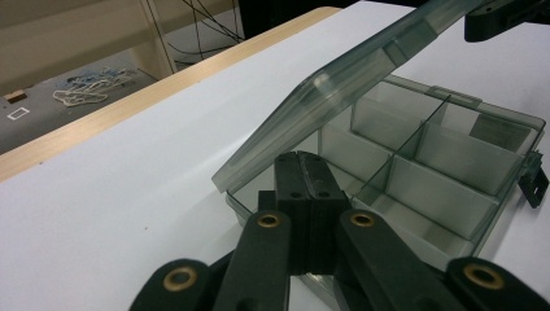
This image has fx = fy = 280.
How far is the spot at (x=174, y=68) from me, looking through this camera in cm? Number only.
159.8
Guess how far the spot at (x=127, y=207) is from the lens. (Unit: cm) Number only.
22.9
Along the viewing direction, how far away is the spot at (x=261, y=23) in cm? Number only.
147.0
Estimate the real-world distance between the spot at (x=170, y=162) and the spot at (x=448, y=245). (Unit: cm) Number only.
23.2
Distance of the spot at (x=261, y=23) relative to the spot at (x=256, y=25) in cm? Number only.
3.3
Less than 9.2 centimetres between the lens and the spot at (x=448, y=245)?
Nope
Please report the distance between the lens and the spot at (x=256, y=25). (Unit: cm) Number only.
148.7
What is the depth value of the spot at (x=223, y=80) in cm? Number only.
37.1
